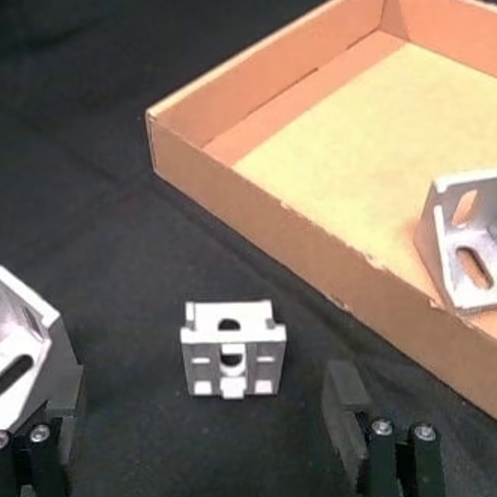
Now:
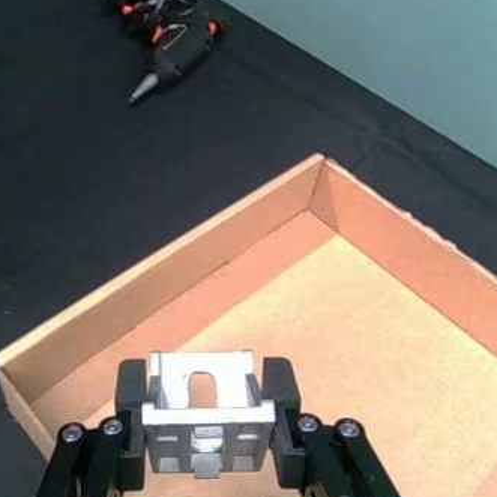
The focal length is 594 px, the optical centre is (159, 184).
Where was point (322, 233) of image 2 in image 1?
[395, 43]
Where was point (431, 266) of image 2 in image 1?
out of view
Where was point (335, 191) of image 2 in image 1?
[402, 0]
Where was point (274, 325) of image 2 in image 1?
[365, 104]
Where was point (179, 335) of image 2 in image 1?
[286, 117]
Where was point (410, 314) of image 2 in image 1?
[483, 86]
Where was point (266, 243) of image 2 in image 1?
[347, 55]
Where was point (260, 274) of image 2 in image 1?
[346, 74]
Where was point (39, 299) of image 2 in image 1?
hidden
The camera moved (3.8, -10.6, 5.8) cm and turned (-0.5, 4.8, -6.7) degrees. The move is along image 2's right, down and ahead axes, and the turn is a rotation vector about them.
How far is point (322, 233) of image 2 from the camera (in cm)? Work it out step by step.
Match in image 1: (395, 43)
Lens distortion: small
Corrected for the turn = (395, 43) rotated by (0.5, -4.8, 6.7) degrees = (354, 67)
Shift in y = 67 - 233 = -166 px
Pixels from centre = 67 - 184 = -117 px
Depth = (focal length * move down - pixels from centre * move ahead) / shift = (594 * (-10.6) - (-117) * 5.8) / (-166) = (-6296.4 - (-678.6)) / (-166) = -5617.8 / (-166) = 33.8 cm
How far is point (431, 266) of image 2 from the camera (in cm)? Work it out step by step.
Match in image 1: out of view, so can't triangulate
Depth by eye ≈ 29.5 cm
